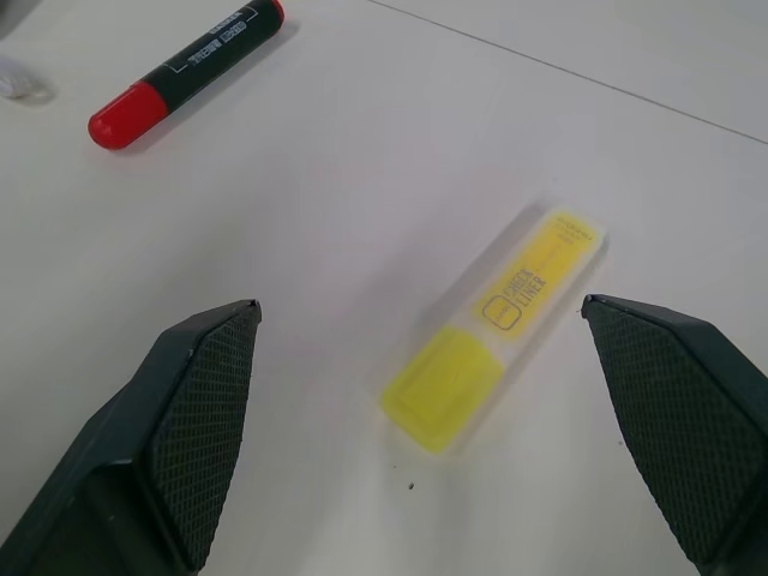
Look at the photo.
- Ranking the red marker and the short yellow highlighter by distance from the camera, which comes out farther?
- the red marker
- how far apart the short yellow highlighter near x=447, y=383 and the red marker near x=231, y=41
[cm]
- 19 centimetres
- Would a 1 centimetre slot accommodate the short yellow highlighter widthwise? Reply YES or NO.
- NO
